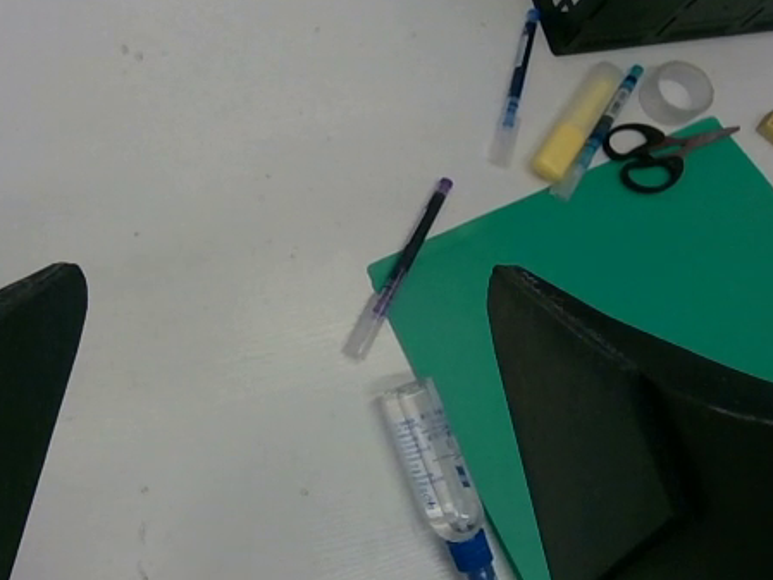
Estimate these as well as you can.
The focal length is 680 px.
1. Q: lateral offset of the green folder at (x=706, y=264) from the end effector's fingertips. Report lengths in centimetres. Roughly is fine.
It comes to 29 cm right.
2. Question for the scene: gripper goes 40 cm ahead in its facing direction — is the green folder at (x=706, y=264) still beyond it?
no
